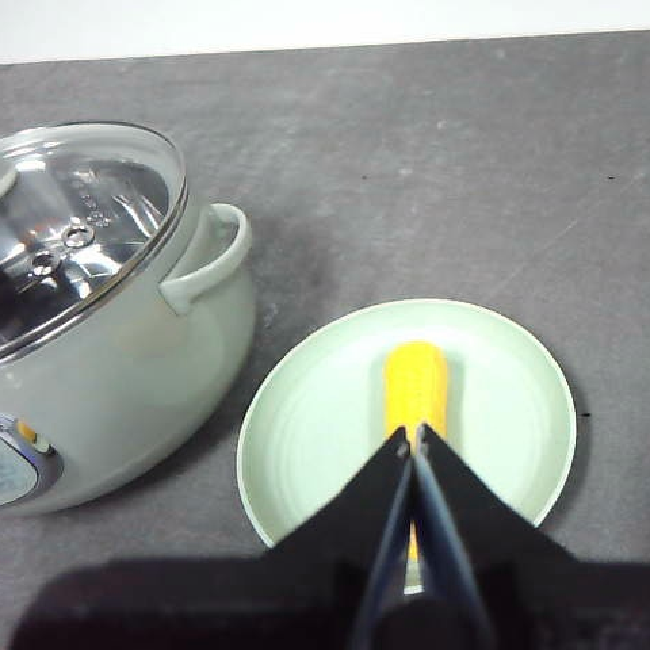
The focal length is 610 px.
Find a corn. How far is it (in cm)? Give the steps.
Location: (417, 382)
Endpoints: (385, 395), (446, 395)
Apparent size = 446 − 385 = 61 px
True size ≈ 3.6 cm
Depth = focal length × true size ÷ apparent size = 610 × 3.6 ÷ 61 = 36.0 cm
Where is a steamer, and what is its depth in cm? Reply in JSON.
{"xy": [174, 351], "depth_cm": 34.7}
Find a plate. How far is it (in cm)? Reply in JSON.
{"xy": [512, 408], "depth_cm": 37.9}
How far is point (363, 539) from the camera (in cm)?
8.4
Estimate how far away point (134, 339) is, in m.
0.323
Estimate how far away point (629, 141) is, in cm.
55.6
